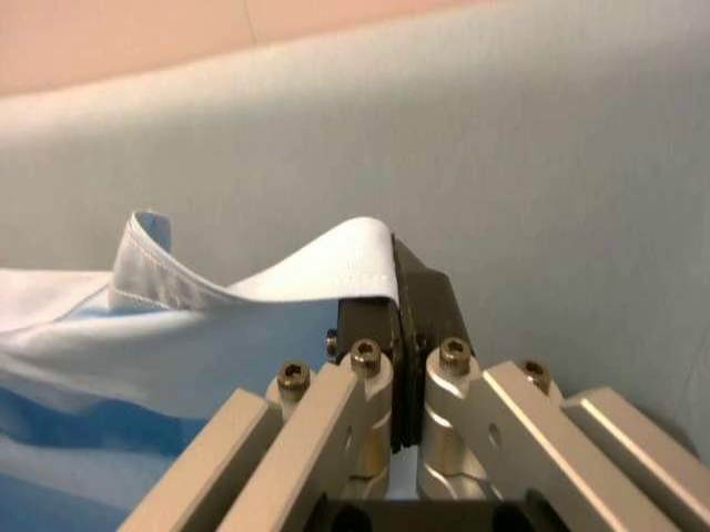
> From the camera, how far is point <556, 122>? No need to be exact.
0.36 m
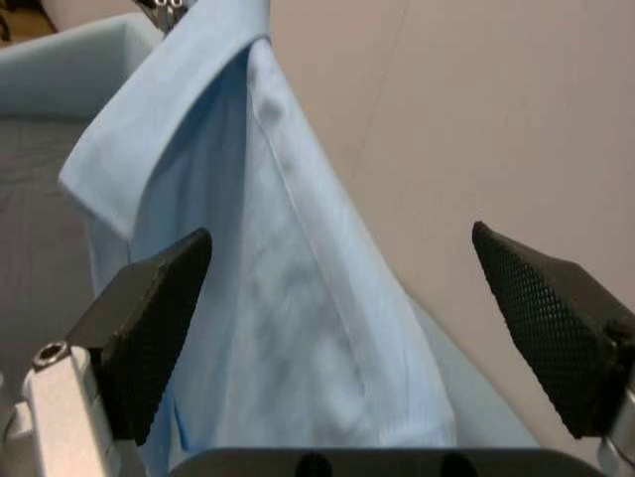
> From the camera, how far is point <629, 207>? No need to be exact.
0.49 m
